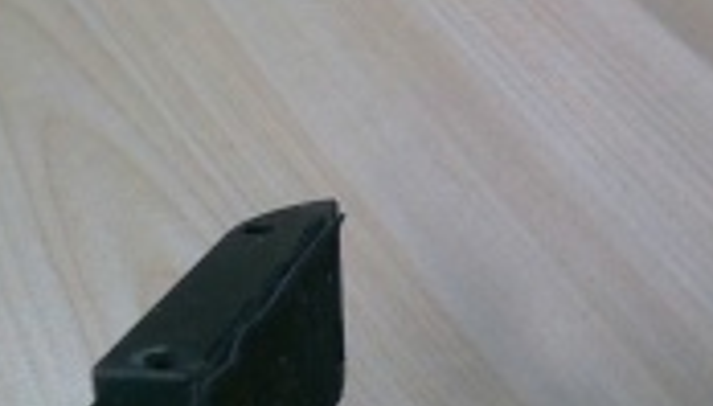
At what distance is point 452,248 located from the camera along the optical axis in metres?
0.155

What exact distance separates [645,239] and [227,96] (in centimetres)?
8.6

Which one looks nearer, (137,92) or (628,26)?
(628,26)

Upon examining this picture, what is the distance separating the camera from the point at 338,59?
18.0 centimetres

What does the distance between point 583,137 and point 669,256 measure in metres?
0.028

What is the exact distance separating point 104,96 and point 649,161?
108 millimetres

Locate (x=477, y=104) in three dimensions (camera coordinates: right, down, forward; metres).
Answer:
(0.023, -0.019, 0.167)

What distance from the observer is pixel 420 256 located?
6.12 inches

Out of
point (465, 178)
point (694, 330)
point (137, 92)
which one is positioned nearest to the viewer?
point (694, 330)

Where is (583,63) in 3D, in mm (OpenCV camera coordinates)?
(43, -27, 165)

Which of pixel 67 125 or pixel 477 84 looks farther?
pixel 67 125

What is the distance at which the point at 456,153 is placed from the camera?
16.3cm

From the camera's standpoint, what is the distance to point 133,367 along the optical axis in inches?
2.74

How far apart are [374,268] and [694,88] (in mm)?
67

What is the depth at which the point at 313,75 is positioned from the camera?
7.08 inches

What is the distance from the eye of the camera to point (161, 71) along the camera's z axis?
19.0 centimetres

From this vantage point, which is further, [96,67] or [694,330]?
[96,67]

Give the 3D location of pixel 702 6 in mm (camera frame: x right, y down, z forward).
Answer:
(67, -39, 164)

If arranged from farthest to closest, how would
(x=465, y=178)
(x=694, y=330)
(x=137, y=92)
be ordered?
(x=137, y=92) > (x=465, y=178) > (x=694, y=330)

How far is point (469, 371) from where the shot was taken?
0.144m

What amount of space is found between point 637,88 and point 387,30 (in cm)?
5.2

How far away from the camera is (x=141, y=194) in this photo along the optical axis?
6.97 inches

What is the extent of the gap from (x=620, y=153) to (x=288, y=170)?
61 mm
